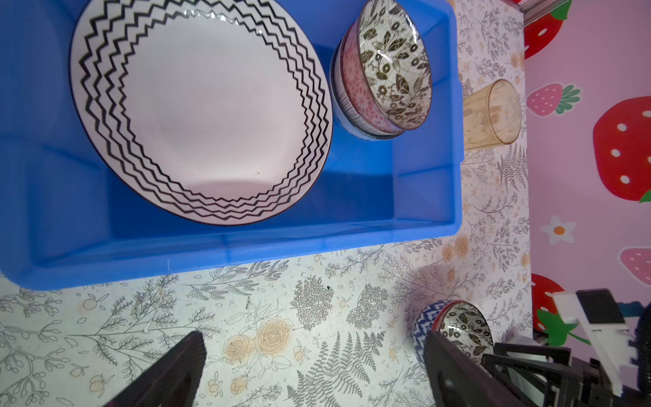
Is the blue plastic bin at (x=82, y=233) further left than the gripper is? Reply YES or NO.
YES
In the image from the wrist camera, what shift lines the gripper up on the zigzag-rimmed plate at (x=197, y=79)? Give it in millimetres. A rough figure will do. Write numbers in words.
left: one hundred ten millimetres / up: ninety-seven millimetres
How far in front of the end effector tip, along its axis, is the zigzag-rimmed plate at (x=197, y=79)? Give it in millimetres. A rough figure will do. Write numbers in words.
one hundred eighty-eight millimetres
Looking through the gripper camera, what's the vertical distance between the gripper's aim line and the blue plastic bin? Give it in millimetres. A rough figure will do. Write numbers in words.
up: four millimetres
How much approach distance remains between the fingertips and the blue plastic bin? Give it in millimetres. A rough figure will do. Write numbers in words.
seventy-nine millimetres
